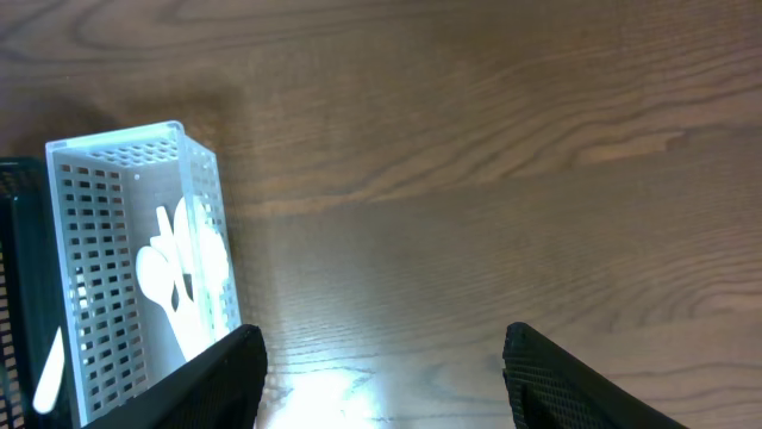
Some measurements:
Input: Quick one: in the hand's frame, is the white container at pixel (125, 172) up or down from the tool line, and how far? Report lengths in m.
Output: 0.061 m down.
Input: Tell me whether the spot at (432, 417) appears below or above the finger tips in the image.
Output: Below.
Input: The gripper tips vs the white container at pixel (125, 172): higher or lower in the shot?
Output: Lower.
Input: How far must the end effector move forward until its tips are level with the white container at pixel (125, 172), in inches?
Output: 12.7 in.
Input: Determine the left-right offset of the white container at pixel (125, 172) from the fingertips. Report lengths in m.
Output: 0.275 m left.
